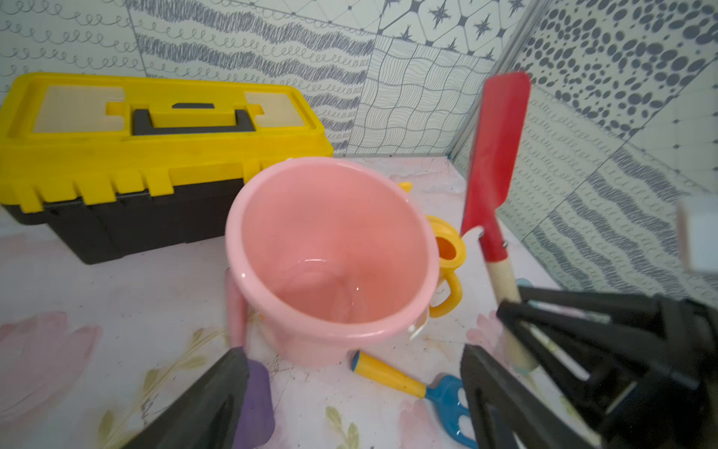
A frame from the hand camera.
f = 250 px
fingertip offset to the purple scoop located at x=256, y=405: left by 11.1 centimeters, down by 21.8 centimeters, forward by 10.4 centimeters
